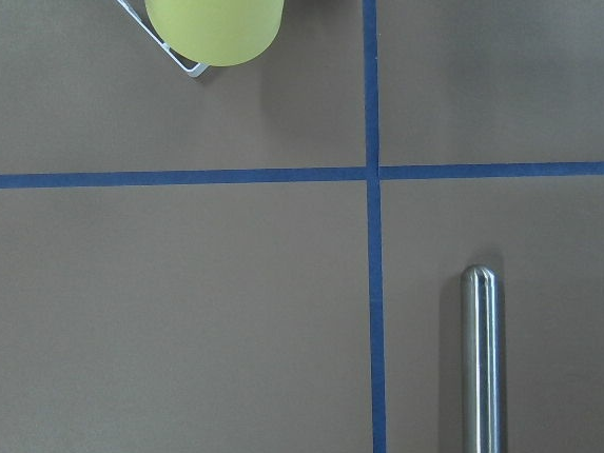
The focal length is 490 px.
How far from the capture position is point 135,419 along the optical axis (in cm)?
35.7

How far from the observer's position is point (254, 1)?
0.746 ft

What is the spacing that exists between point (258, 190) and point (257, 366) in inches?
5.02

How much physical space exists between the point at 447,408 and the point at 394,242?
0.126 metres

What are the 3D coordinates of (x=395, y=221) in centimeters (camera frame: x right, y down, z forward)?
(6.8, -0.3, 35.5)

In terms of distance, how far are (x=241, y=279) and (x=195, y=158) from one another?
9.4 cm

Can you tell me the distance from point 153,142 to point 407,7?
0.208m

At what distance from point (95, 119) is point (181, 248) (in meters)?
0.111

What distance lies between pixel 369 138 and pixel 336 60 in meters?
0.061

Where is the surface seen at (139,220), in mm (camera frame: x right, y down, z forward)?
(-117, -4, 354)

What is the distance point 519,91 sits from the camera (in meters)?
0.354

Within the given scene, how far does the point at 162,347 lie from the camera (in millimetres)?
356

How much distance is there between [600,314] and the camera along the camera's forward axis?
1.174 ft

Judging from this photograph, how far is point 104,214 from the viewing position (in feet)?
1.160

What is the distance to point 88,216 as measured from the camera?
0.353 meters

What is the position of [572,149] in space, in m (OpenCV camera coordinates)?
(0.198, -0.057, 0.355)

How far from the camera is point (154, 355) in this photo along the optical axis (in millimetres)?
356

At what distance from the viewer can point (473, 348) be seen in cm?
35.0
